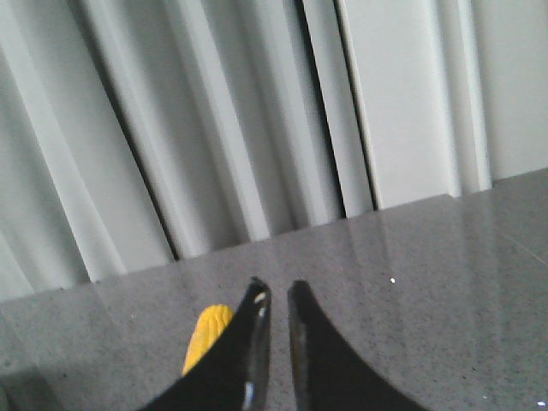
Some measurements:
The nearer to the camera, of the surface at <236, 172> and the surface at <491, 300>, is the surface at <491, 300>.
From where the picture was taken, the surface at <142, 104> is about 26 inches away.
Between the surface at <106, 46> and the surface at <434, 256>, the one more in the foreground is the surface at <434, 256>.
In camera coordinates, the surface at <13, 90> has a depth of 26 inches.
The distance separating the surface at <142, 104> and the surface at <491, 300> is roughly 21 inches.
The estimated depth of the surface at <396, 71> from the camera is 26 inches.
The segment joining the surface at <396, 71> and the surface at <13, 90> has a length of 23 inches.
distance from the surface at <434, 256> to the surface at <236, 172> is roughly 13 inches
